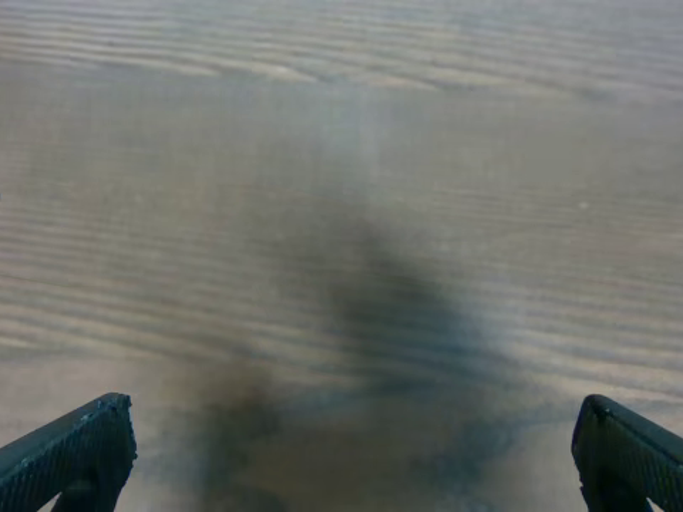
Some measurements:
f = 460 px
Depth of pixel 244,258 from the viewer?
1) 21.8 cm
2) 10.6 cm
1
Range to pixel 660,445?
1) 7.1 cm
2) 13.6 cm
1
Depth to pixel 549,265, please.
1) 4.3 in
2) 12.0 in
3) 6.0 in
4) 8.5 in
4
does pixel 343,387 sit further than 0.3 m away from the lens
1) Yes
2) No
2
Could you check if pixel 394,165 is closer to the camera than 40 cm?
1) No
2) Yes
2
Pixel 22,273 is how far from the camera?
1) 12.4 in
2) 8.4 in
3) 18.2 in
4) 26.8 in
2
